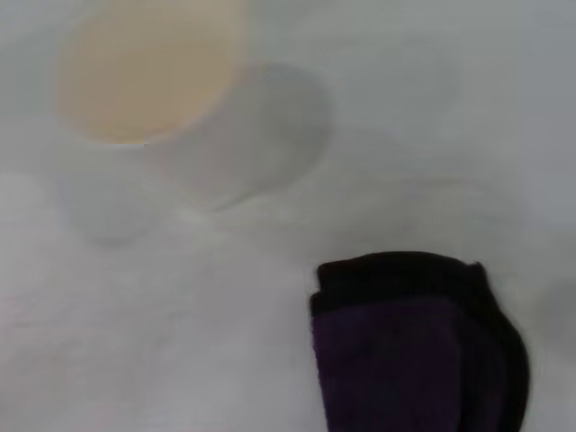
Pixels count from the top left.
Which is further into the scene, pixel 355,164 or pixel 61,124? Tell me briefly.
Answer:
Probably pixel 61,124.
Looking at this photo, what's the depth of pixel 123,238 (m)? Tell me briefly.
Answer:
Somewhere near 0.305 meters.
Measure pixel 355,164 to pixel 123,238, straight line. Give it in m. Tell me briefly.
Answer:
Roughly 0.135 meters in a straight line.
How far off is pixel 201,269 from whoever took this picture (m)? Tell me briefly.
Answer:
About 0.291 meters.
